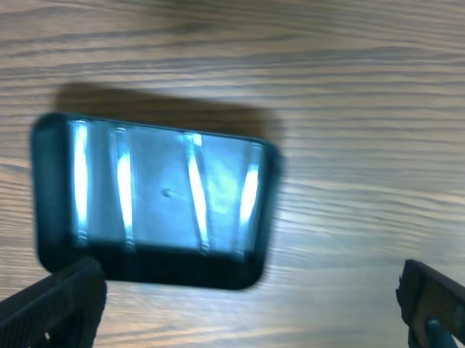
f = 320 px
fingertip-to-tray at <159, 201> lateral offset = Left by 84 mm.
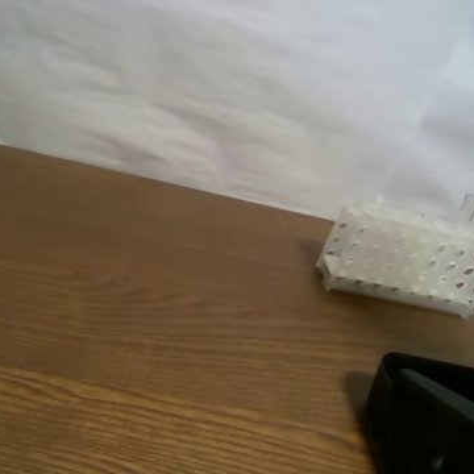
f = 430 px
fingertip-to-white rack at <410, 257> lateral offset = Right by 235 mm.
